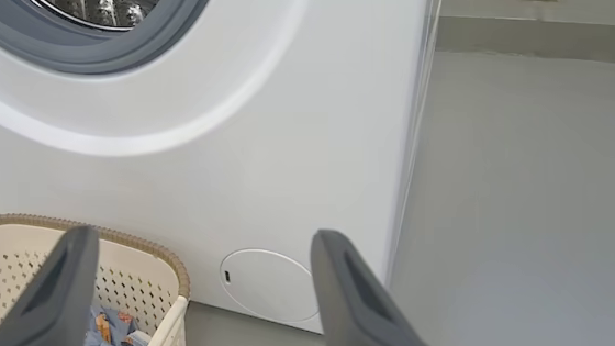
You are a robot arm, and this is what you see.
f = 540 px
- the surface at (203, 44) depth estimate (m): 0.416
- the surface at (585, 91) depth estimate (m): 1.003
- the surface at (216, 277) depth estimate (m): 0.556
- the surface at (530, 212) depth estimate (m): 0.759
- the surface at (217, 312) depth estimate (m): 0.610
